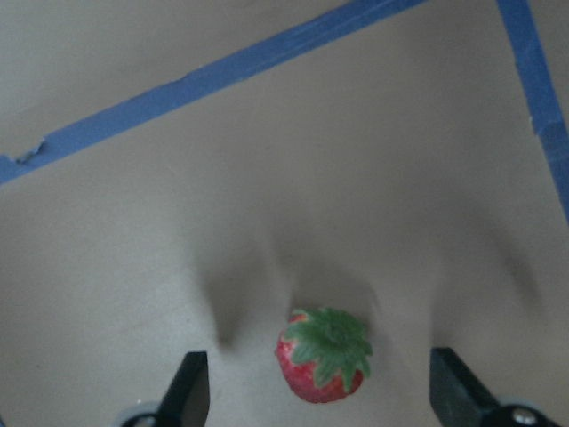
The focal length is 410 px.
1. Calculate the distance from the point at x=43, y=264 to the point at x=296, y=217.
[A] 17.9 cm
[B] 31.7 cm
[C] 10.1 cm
[C]
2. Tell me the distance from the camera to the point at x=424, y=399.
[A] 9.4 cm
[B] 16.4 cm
[B]
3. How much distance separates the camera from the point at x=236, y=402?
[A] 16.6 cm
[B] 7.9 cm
[A]
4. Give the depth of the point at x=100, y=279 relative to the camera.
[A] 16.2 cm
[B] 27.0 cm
[A]
